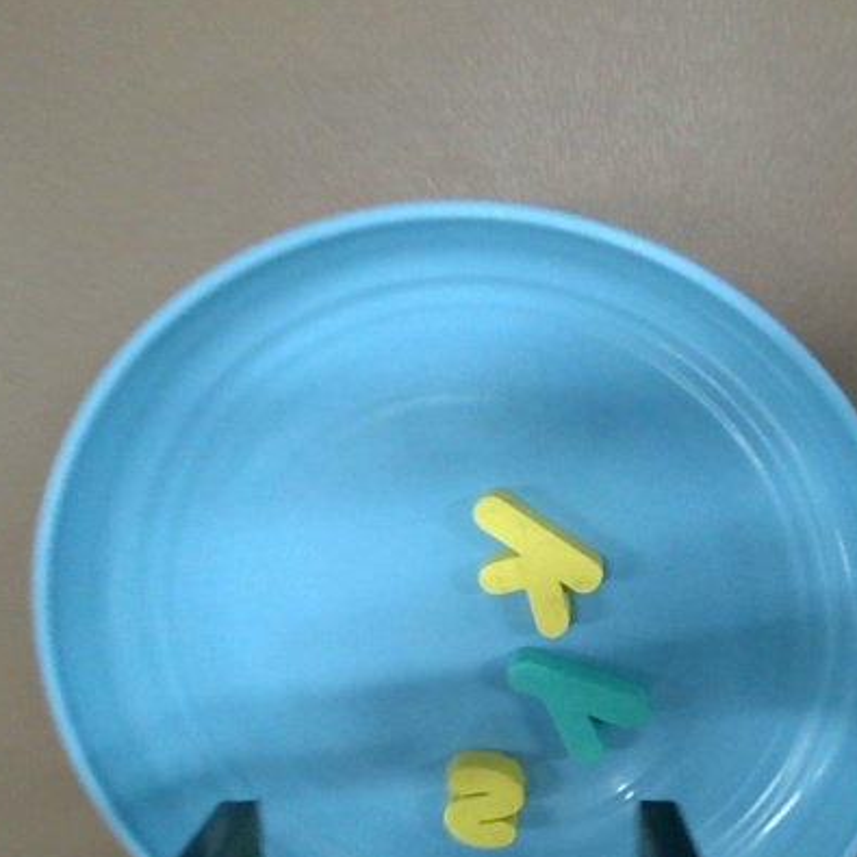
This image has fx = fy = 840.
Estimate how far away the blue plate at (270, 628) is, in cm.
19.1
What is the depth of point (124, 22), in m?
0.180
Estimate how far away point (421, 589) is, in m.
0.201
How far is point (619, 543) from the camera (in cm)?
19.2
